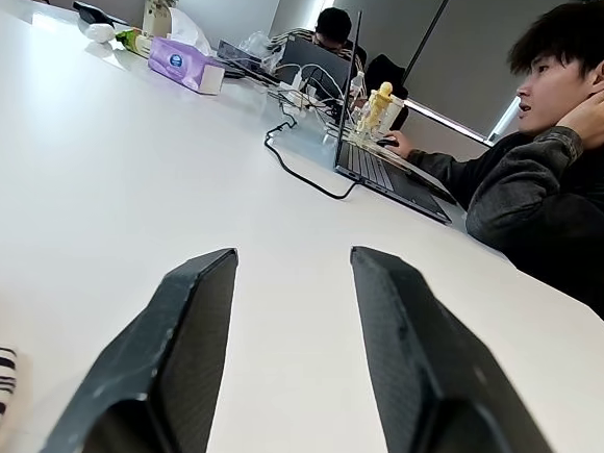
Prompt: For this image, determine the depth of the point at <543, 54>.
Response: 0.710 metres.

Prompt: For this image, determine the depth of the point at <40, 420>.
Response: 0.111 metres.

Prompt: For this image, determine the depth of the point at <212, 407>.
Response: 0.073 metres.

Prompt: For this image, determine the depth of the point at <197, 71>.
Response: 0.672 metres.

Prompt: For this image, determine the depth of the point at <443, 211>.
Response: 0.693 metres.

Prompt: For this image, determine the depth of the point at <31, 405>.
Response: 0.114 metres.

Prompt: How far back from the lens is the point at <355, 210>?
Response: 0.469 metres.

